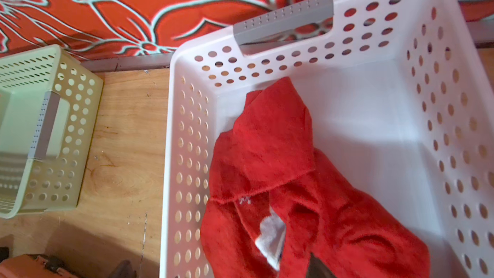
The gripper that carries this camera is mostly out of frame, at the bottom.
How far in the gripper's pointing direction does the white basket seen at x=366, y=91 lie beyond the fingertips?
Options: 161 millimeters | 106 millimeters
161 millimeters
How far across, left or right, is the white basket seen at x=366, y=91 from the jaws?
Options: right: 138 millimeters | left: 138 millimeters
right: 138 millimeters
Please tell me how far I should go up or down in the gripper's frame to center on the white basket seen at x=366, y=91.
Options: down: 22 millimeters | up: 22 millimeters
up: 22 millimeters
